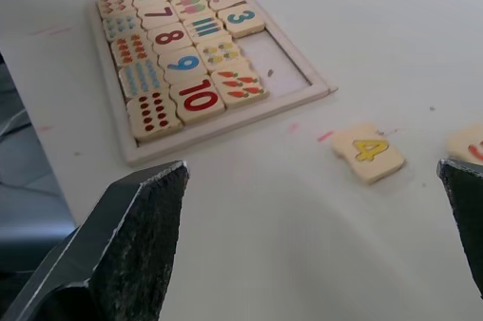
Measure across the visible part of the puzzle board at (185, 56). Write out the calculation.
True span ≈ 13.1 cm
Endpoints: (107, 84), (276, 25)
Apparent span = √((276 − 107)² + (84 − 25)²) = 179 px
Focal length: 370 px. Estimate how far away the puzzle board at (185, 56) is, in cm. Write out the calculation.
Distance = focal length × true span ÷ apparent span = 370 × 13.1 ÷ 179 = 27.1 cm
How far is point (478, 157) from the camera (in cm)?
20.2
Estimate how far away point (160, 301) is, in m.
0.077
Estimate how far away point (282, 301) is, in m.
0.158
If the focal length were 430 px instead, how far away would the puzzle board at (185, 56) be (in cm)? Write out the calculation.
Distance = focal length × true span ÷ apparent span = 430 × 13.1 ÷ 179 = 31.5 cm
